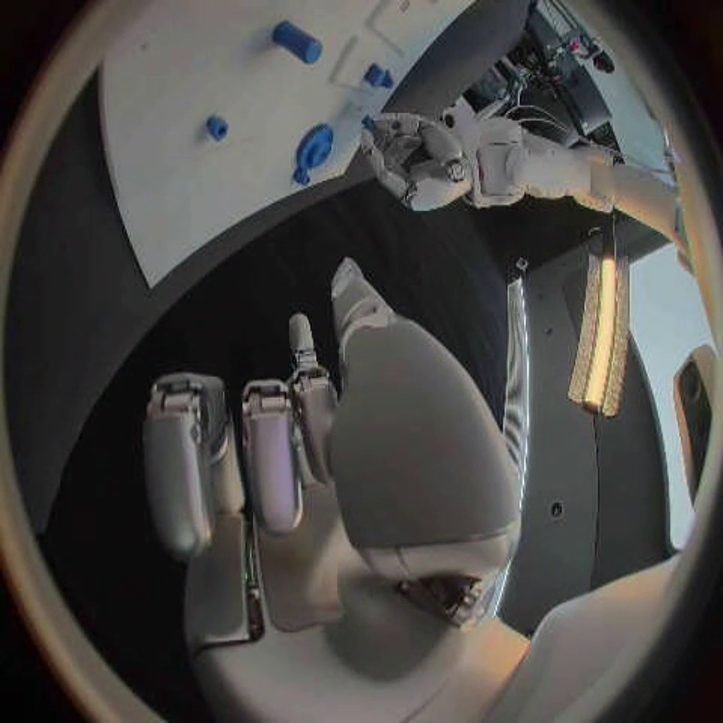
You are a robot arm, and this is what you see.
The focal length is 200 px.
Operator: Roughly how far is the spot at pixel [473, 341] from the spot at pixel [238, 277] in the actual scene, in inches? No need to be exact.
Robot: 62 in
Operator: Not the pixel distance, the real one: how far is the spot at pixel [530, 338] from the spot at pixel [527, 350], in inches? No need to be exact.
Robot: 6 in
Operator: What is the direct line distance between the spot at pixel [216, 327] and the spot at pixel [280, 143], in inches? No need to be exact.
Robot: 9 in
